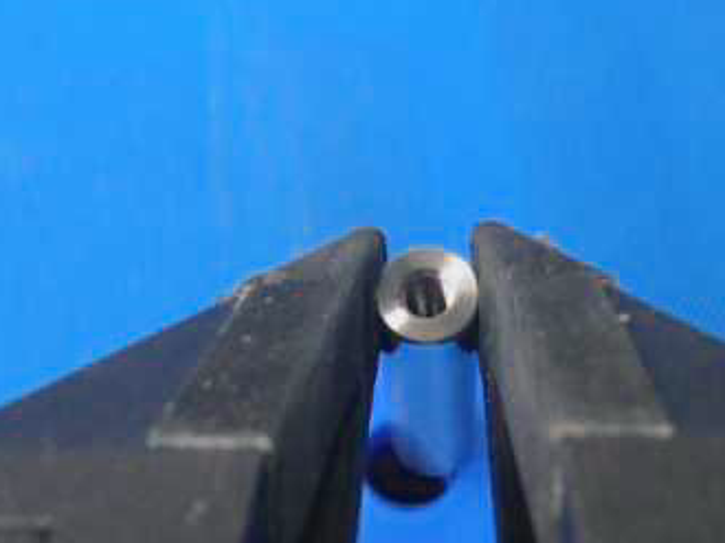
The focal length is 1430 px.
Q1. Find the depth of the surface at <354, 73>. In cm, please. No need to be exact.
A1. Along the camera's viewing axis, the surface at <354, 73> is 28 cm out.

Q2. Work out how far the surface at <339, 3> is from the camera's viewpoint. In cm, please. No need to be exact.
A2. Along the camera's viewing axis, the surface at <339, 3> is 29 cm out.

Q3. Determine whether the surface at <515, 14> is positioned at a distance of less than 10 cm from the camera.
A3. no

